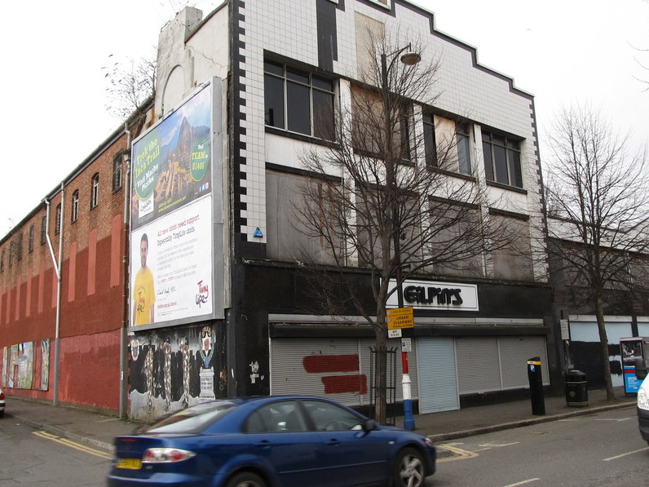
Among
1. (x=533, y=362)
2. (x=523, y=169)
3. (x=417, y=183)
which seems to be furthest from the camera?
(x=523, y=169)

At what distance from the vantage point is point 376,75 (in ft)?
51.6

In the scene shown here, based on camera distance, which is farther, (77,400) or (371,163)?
(77,400)

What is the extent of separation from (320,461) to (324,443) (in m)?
0.20

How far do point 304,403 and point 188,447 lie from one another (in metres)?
1.67

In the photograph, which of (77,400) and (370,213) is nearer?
(370,213)

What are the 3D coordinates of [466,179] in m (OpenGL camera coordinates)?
(3.88, 1.76, -17.15)

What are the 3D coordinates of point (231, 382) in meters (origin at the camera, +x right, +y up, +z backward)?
(-2.18, -3.25, -14.84)

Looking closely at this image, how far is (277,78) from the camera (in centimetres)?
1769

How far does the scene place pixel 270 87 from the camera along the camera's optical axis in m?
17.5

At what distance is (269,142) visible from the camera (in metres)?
16.9

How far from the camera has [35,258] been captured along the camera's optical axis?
3552cm

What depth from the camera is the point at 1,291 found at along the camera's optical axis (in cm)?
4407

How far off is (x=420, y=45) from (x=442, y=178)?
662 cm

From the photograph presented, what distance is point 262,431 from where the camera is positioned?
6.90 m

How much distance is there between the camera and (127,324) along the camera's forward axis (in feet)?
68.6

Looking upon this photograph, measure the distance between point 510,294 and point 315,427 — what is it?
16.5m

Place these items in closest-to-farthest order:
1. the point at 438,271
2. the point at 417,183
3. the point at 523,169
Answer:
1. the point at 417,183
2. the point at 438,271
3. the point at 523,169

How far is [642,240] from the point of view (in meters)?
19.5

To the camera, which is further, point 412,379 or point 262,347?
point 412,379

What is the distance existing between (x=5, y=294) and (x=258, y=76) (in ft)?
110

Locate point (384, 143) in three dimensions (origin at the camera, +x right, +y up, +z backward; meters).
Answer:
(1.41, 2.36, -14.75)

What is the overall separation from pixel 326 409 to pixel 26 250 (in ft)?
116
